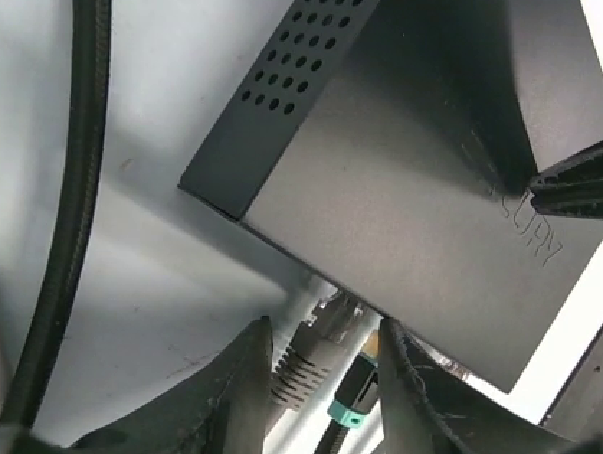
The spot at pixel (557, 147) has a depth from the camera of 0.173 m.
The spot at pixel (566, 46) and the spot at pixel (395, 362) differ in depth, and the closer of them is the spot at pixel (395, 362).
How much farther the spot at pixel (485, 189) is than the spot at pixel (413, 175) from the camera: 0.022 m.
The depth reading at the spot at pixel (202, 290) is 0.138 m.
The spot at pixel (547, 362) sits 0.299 m from the camera.
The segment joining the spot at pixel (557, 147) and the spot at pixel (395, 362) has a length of 0.099 m.
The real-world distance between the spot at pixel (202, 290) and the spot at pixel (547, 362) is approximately 0.235 m.
